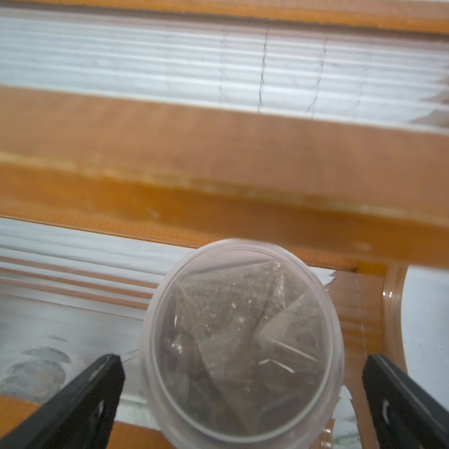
fingers to the white-lidded jar how far
(Unit: centimetres) No need to be exact. Answer in JSON.
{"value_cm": 1}
